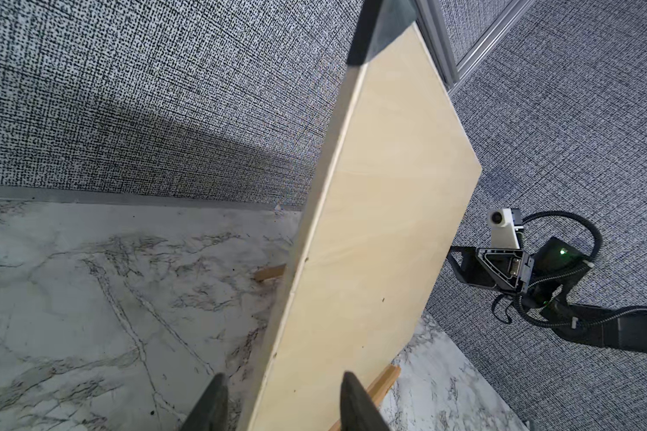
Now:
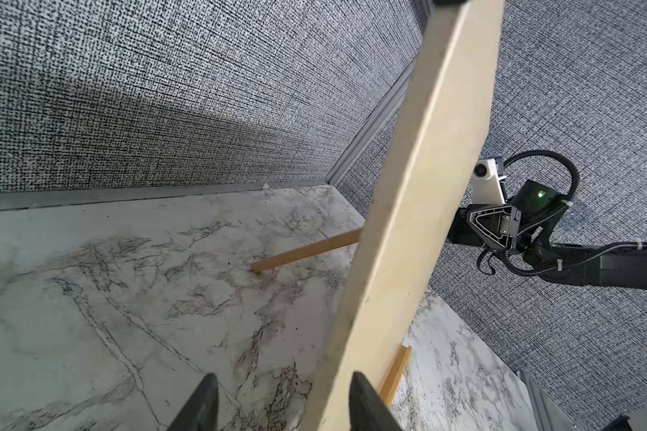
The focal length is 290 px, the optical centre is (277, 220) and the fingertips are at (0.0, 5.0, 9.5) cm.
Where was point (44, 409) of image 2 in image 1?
[64, 360]
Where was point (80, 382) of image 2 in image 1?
[95, 345]
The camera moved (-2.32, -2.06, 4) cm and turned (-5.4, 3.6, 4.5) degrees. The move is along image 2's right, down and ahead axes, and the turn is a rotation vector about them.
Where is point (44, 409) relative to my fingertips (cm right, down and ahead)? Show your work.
In image 1: (64, 360)
Lens distortion: small
With the camera's turn undone = (64, 360) rotated by (5.4, -3.6, -4.5) degrees = (56, 350)
Disparity in y = 350 - 409 = -59 px
Pixels from centre = 350 - 220 = 130 px
Depth = (focal length · move down - pixels from centre · move ahead) / disparity = (290 · (-2.06) - 130 · 4) / (-59) = (-597.4 - 520) / (-59) = -1117.4 / (-59) = 18.9 cm
Right of the camera ≈ -15.3 cm
Down from the camera ≈ 11.5 cm
Offset = (right, down, depth) - fingertips = (-15.3, 11.5, 18.9) - (0.0, 5.0, 9.5) = (-15.3, 6.5, 9.4) cm
Between the fingers? no
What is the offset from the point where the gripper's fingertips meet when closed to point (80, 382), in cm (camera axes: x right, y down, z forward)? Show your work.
In image 1: (95, 345)
Lens distortion: small
With the camera's turn undone = (95, 345) rotated by (5.4, -3.6, -4.5) degrees = (86, 333)
Disparity in y = 333 - 382 = -49 px
Pixels from centre = 333 - 220 = 113 px
Depth = (focal length · move down - pixels from centre · move ahead) / disparity = (290 · (-2.06) - 113 · 4) / (-49) = (-597.4 - 452) / (-49) = -1049.4 / (-49) = 21.4 cm
Right of the camera ≈ -14.6 cm
Down from the camera ≈ 11.2 cm
Offset = (right, down, depth) - fingertips = (-14.6, 11.2, 21.4) - (0.0, 5.0, 9.5) = (-14.6, 6.2, 11.9) cm
Between the fingers? no
